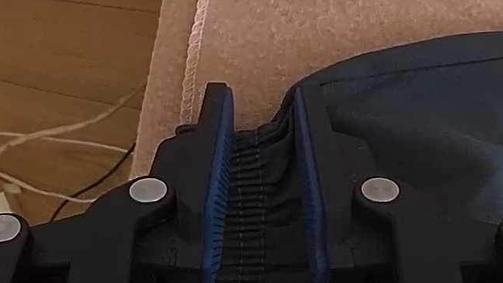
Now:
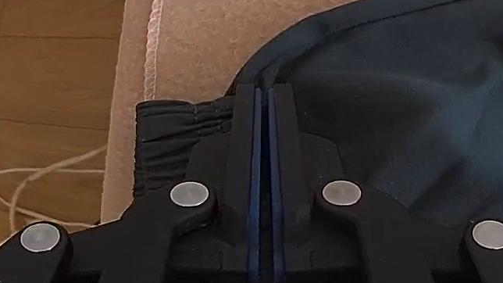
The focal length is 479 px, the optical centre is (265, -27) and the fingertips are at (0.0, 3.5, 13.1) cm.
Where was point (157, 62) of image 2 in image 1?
[196, 80]
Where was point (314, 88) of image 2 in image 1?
[364, 132]
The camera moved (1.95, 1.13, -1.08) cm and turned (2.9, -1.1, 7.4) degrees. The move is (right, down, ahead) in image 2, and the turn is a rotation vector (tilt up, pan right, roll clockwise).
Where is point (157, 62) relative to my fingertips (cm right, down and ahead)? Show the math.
In image 1: (196, 80)
Lens distortion: small
Corrected for the turn = (196, 80) rotated by (-2.9, 1.1, -7.4) degrees = (221, 113)
Shift in x = 221 - 157 = 64 px
Pixels from centre = 221 - 265 = -44 px
Depth = (focal length * move right - pixels from centre * move ahead) / shift = (479 * 1.95 - (-44) * (-1.08)) / 64 = (934.05 - 47.52) / 64 = 886.53 / 64 = 13.9 cm
Right of the camera = (x - centre x) * depth / focal length = (157 - 265) * 13.9 / 479 = -3.1 cm
Down from the camera = (y - centre y) * depth / focal length = (62 - (-27)) * 13.9 / 479 = 2.6 cm
From the fingertips = (right, down, depth) - fingertips = (-3.1, 2.6, 13.9) - (0.0, 3.5, 13.1) = (-3.1, -0.9, 0.8) cm
Between the fingers? maybe
